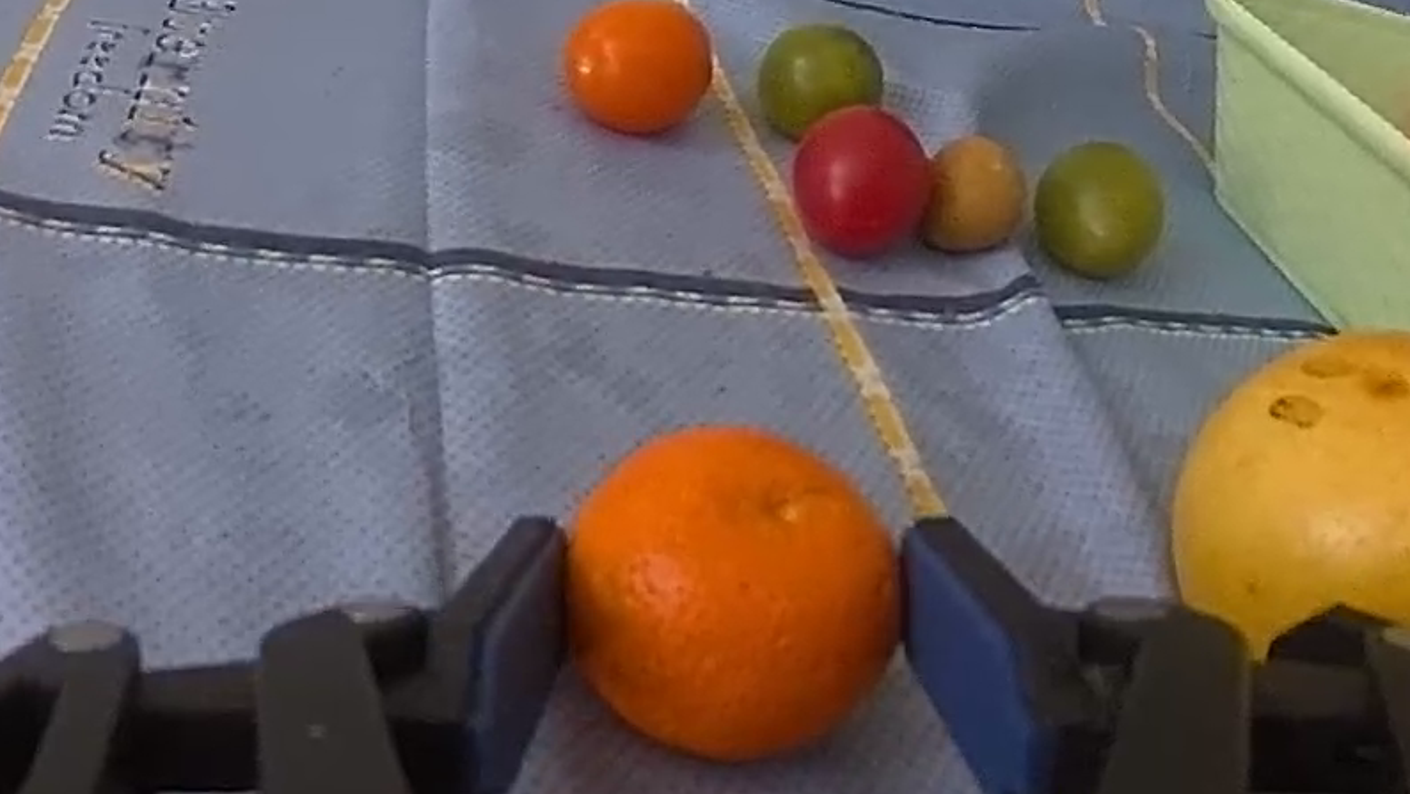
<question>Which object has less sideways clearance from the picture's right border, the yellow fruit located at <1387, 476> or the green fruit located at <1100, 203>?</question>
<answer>the yellow fruit</answer>
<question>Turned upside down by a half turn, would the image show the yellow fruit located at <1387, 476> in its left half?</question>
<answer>yes</answer>
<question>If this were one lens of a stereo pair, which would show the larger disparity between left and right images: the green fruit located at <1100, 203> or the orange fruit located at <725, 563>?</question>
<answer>the orange fruit</answer>
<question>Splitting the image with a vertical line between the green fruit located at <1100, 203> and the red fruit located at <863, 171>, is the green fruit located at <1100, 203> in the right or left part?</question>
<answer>right</answer>
